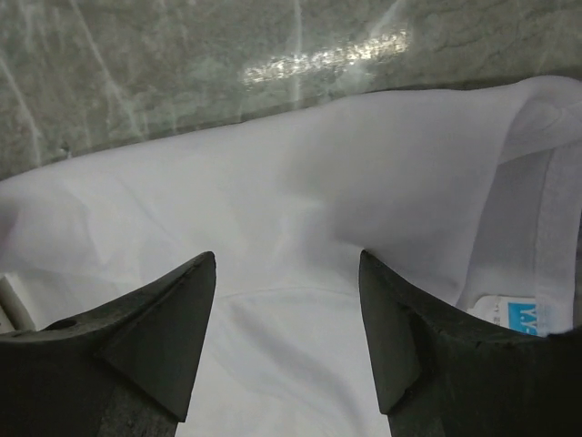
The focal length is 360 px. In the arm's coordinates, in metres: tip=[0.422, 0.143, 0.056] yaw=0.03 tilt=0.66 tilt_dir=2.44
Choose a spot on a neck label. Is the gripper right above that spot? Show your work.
Neck label: at (523, 314)
Where the gripper would land: (322, 228)
Offset right in the image ≈ 0.091 m
Offset up in the image ≈ -0.020 m
Image right, in the arm's axes = (cos(yaw), sin(yaw)) = (cos(0.03), sin(0.03)) = (1.000, 0.030)
Image up, in the arm's axes = (-sin(yaw), cos(yaw)) = (-0.030, 1.000)
Move = offset right × image right + offset up × image up = 0.091 × (1.000, 0.030) + (-0.020) × (-0.030, 1.000) = (0.092, -0.017) m
Target = tip + move = (0.422, 0.143) + (0.092, -0.017) = (0.514, 0.126) m
Distance to move = √(0.092² + (-0.017)²) = 0.094 m
Lined up (within 0.02 m)? 0.094 ≥ 0.02, so no
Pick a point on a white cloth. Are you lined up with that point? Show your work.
White cloth: at (273, 182)
Where the gripper would land: (322, 228)
Offset right in the image ≈ -0.029 m
Offset up in the image ≈ 0.018 m
Image right, in the arm's axes = (cos(yaw), sin(yaw)) = (cos(0.03), sin(0.03)) = (1.000, 0.030)
Image up, in the arm's axes = (-sin(yaw), cos(yaw)) = (-0.030, 1.000)
Move = offset right × image right + offset up × image up = -0.029 × (1.000, 0.030) + 0.018 × (-0.030, 1.000) = (-0.030, 0.017) m
Target = tip + move = (0.422, 0.143) + (-0.030, 0.017) = (0.392, 0.160) m
Distance to move = √((-0.030)² + 0.017²) = 0.034 m
Lined up (within 0.02 m)? 0.034 ≥ 0.02, so no
